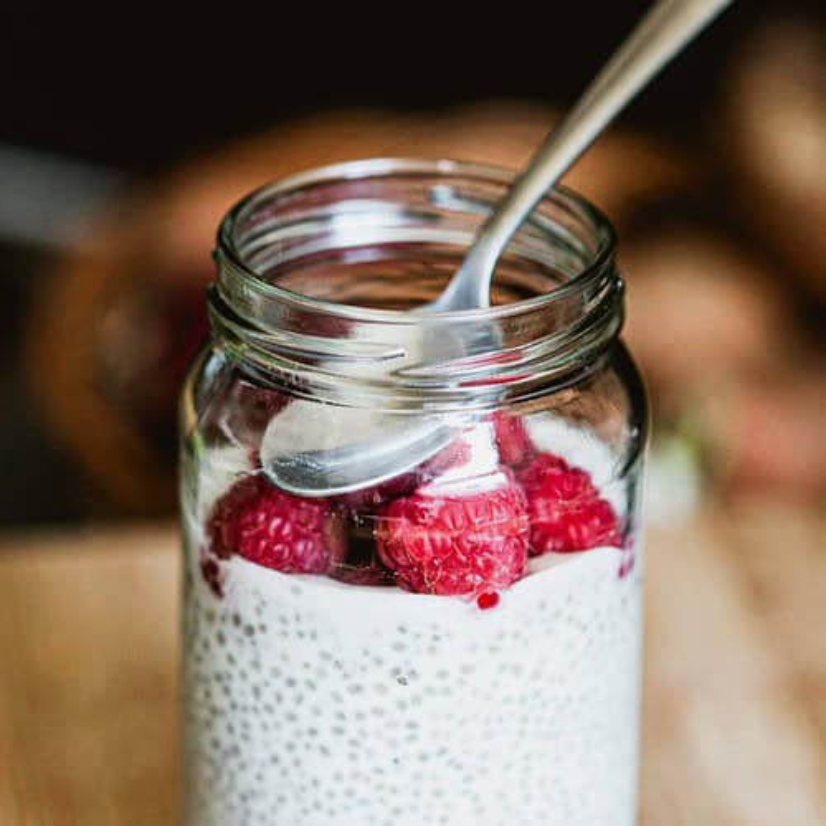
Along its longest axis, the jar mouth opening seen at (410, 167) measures 5.9 cm.
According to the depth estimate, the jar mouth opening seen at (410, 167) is 34.6 cm from the camera.
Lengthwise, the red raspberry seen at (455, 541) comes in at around 2.1 cm.
